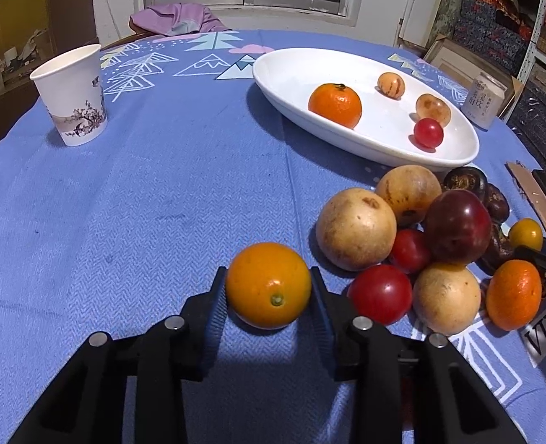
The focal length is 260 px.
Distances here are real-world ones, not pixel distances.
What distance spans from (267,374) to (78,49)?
1.005 ft

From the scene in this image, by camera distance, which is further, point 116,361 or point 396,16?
point 396,16

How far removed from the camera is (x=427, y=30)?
3.392ft

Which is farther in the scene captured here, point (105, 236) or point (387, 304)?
point (105, 236)

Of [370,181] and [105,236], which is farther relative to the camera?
[370,181]

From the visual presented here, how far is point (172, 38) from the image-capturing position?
1.284ft

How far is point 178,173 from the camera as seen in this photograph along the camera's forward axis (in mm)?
172

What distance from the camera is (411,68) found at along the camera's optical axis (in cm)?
42.9

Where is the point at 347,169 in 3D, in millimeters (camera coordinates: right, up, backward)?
(59, 41, -194)

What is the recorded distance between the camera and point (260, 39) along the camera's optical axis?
400 mm

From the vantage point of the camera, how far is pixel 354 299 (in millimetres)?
113

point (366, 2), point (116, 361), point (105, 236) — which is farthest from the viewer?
point (366, 2)

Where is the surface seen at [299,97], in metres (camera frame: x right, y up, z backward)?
(0.028, 0.130, -0.246)

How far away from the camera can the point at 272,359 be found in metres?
0.11

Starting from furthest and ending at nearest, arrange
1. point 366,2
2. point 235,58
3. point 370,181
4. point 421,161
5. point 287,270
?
point 366,2
point 235,58
point 370,181
point 421,161
point 287,270

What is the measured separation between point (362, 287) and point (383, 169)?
126mm

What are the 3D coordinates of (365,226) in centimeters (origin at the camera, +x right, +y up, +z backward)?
(4.5, -0.2, -12.0)

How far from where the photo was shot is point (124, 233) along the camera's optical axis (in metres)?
0.14

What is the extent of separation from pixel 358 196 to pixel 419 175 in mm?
44

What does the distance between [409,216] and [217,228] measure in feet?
0.37

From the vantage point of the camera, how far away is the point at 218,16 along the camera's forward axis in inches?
38.62

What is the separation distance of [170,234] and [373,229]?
111 millimetres

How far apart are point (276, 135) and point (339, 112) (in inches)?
2.28
